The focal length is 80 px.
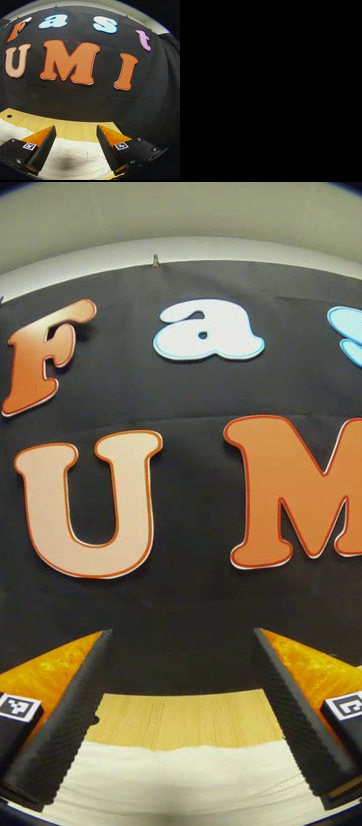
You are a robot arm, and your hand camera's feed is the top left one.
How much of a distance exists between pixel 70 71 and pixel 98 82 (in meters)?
0.221

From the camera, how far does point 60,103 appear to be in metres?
0.589

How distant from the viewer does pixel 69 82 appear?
0.554 metres

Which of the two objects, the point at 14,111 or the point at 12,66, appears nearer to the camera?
the point at 12,66

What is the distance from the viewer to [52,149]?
0.275 metres

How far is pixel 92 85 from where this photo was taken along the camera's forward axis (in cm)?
59.3

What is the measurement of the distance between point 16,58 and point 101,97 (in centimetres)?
78.6

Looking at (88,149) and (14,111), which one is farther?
(14,111)

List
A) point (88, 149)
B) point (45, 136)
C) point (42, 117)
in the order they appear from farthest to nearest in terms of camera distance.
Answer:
point (42, 117) > point (88, 149) > point (45, 136)

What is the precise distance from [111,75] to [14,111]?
37.53 inches

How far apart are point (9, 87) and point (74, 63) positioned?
1.986ft

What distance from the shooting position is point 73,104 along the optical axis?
2.011ft

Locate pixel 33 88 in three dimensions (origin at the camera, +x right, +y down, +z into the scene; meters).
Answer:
(-0.426, -0.019, 0.501)

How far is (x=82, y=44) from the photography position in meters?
0.481

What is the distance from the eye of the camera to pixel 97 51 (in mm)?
522

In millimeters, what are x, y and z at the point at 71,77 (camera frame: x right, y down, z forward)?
(-124, -96, 541)

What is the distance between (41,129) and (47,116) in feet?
0.593

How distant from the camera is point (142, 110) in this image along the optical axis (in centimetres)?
64.6

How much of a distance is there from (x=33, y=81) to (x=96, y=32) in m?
0.661

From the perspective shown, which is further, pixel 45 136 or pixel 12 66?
pixel 12 66

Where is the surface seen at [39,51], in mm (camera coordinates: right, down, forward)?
(-349, -324, 430)

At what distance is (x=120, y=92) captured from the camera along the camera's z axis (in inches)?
25.94

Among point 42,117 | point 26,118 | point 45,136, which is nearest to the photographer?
point 45,136
